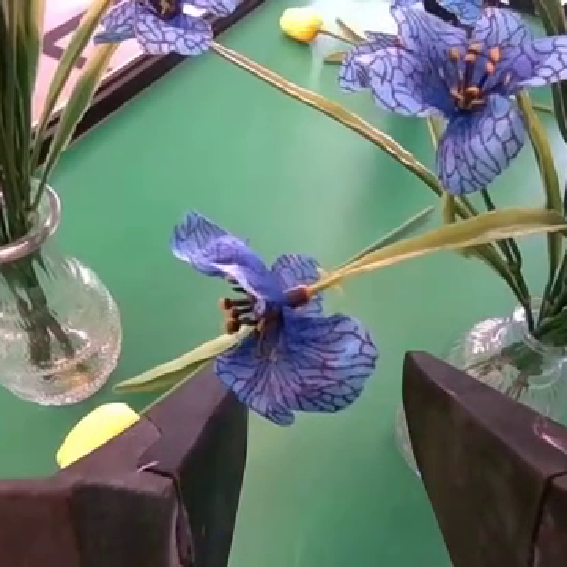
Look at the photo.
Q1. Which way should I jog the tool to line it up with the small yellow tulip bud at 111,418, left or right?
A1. left

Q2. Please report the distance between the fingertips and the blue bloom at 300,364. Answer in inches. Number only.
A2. 1.1

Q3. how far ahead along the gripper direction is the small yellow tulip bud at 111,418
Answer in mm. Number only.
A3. 130

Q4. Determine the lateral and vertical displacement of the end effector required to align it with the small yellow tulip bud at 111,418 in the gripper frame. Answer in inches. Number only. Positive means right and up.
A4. -3.9, -3.9

